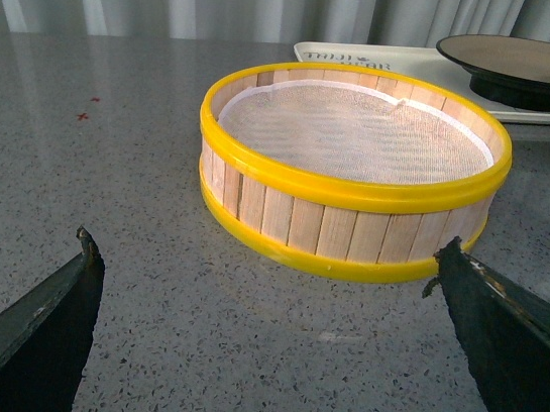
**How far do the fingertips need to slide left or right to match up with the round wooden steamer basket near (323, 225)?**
It comes to 0.042 m to the right.

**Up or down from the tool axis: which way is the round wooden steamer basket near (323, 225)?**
Move down.

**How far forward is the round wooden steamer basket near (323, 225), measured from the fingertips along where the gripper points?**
Around 0.102 m to go.

